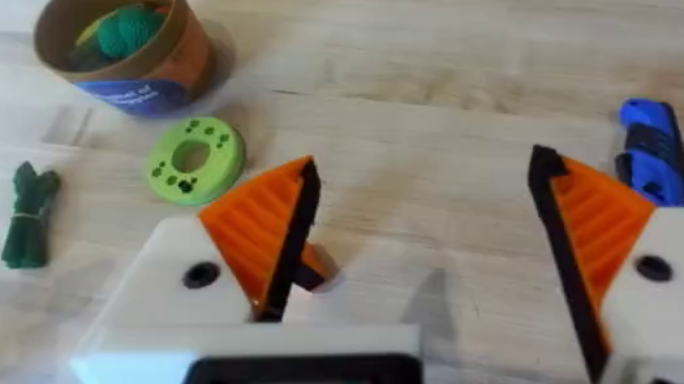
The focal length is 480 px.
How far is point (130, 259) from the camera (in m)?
0.436
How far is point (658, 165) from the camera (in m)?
0.382
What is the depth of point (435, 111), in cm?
47.1
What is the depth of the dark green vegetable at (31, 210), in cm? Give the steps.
Real size ≈ 9.2 cm
Edge pixels: (22, 269), (38, 174)
Apparent size = √((38 - 22)² + (269 - 174)²) = 96 px
Distance = focal length · real size / apparent size = 480 · 9.2 / 96 = 46.0 cm
